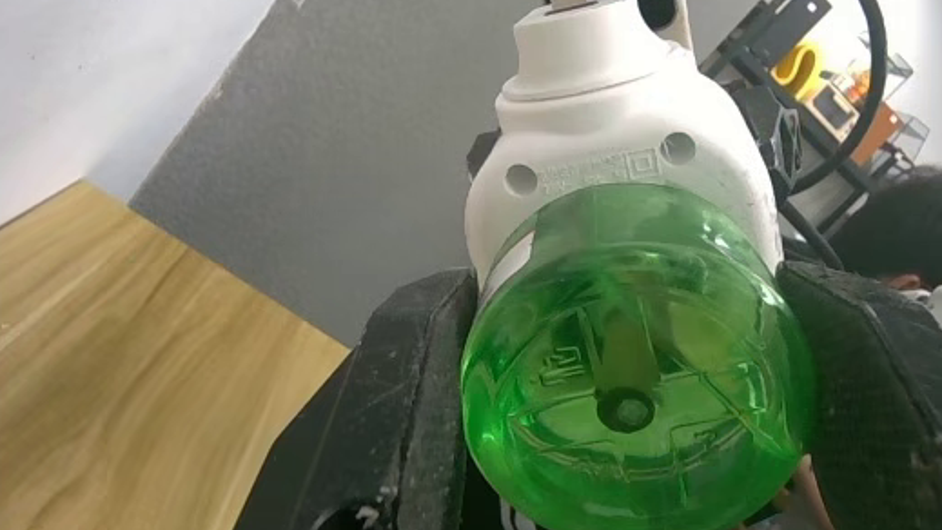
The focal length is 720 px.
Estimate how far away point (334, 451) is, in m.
0.06
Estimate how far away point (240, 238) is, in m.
0.72
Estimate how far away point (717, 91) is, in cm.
12.0
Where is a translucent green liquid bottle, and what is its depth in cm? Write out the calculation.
Pixel: (637, 369)
Edges: (463, 364), (812, 364)
Span in pixels = 812 - 463 = 349 px
Real span ≈ 4.1 cm
Depth = focal length * real span / span in pixels = 720 * 4.1 / 349 = 8.5 cm
